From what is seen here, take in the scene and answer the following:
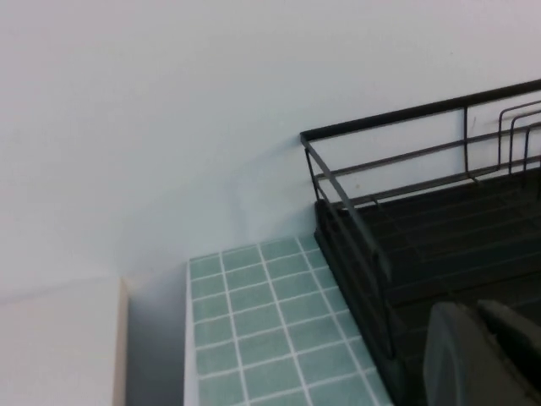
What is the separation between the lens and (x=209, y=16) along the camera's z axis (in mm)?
543

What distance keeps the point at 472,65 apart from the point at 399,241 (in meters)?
0.222

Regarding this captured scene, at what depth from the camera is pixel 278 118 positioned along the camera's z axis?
1.989ft

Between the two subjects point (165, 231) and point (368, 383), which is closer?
point (368, 383)

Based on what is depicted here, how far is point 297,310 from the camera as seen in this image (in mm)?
548

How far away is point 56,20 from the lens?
1.732 ft

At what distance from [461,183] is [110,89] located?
1.479ft

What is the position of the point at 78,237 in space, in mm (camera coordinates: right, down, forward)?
(-243, 37, 647)

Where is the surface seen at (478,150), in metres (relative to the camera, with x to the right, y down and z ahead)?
(0.262, -0.073, 0.657)

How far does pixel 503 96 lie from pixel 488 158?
0.081 m

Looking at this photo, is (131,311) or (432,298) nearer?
(432,298)

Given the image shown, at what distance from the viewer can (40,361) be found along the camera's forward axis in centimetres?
55.5

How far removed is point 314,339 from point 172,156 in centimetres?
27.1

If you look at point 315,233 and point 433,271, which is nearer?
point 433,271

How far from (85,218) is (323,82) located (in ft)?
1.085

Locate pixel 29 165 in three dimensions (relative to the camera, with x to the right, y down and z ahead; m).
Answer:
(-0.278, -0.049, 0.594)

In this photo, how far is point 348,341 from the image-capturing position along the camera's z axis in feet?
1.607

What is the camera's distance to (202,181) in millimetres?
634

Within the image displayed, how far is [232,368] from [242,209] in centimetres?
23.2

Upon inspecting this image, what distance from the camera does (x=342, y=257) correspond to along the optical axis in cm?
56.1

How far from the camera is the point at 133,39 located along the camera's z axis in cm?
54.5
